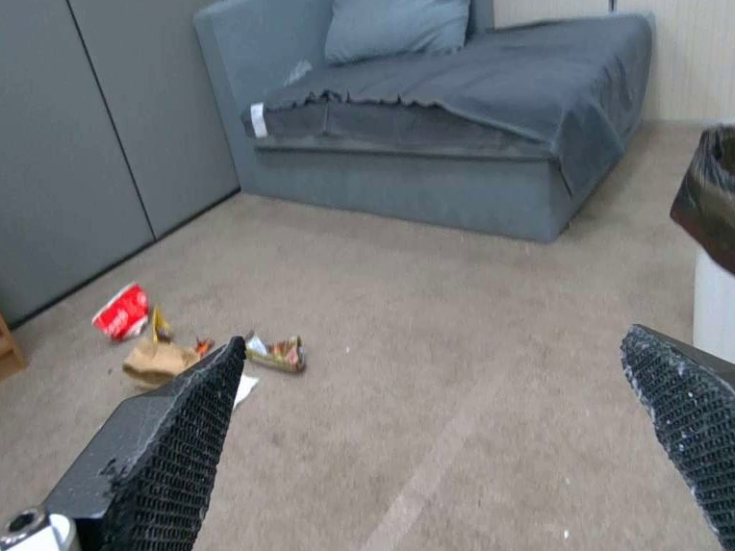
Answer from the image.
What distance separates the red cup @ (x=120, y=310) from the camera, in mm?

Somewhere near 1271mm.

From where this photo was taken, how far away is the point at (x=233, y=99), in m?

Depth: 1.85m.

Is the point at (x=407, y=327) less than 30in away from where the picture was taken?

Nope

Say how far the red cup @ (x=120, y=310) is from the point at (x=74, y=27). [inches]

Estimated: 29in.

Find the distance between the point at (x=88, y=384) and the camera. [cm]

Its depth is about 114cm.

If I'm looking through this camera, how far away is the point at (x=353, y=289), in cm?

122cm or so.

